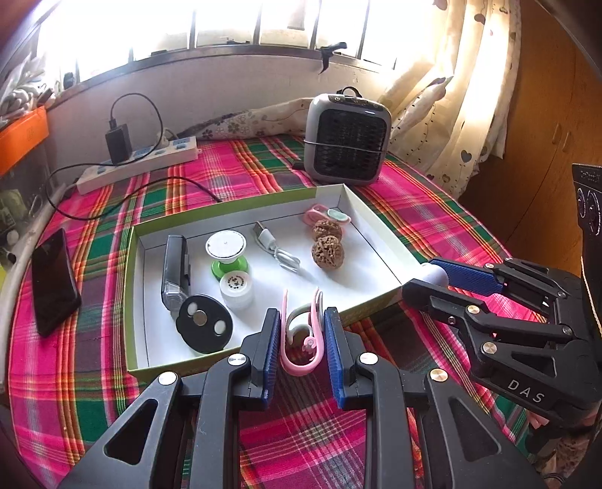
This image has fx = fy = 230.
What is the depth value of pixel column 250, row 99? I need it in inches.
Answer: 16.9 in.
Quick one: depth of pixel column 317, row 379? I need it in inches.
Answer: 5.9 in.
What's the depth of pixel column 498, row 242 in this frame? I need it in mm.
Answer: 308 mm.
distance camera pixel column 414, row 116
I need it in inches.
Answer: 17.5 in.
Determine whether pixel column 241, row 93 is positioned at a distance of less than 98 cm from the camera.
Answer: Yep.
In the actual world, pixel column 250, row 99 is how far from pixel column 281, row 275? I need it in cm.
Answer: 44.4 cm.
